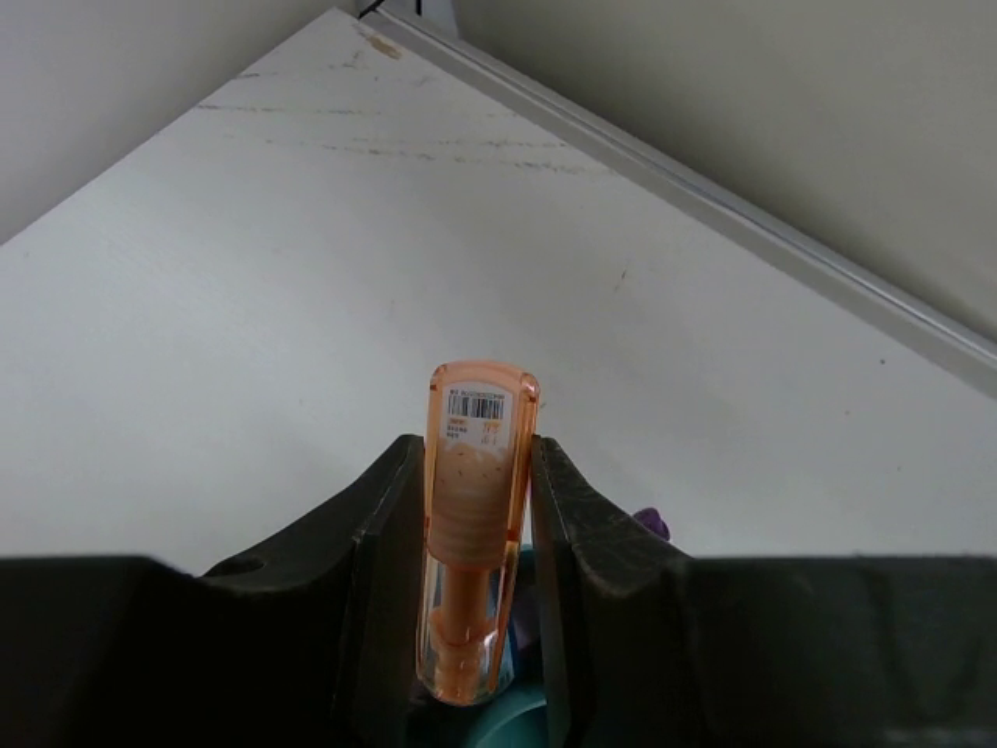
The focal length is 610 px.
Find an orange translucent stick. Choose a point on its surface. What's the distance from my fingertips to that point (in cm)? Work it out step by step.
Where the fingertips would meet: pixel (478, 449), depth: about 14.9 cm
Orange translucent stick: pixel (474, 532), depth: about 13.9 cm
Ahead = object depth - fingertip depth = 13.9 - 14.9 = -1.0 cm
Right of the fingertips: about -0.1 cm
Down from the fingertips: about 1.8 cm
Total distance = sqrt(ahead^2 + right^2 + down^2) = sqrt((-1.0)^2 + (-0.1)^2 + 1.8^2) = 2.1 cm
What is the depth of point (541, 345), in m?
0.34
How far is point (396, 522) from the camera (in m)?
0.10
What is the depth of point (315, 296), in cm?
34.7
